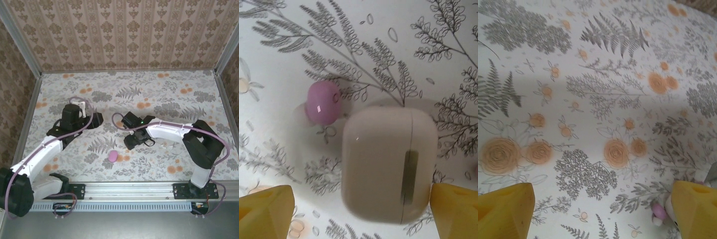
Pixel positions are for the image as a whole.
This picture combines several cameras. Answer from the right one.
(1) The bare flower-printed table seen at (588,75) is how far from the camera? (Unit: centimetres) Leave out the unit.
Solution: 30.1
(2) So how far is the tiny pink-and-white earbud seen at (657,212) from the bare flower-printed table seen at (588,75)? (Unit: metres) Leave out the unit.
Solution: 0.221
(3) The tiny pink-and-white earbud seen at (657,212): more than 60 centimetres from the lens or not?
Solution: nope
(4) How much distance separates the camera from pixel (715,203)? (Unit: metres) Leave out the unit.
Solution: 0.070
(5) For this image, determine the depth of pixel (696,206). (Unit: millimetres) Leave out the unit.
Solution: 70
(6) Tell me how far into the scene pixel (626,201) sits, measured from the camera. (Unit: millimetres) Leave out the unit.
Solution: 255
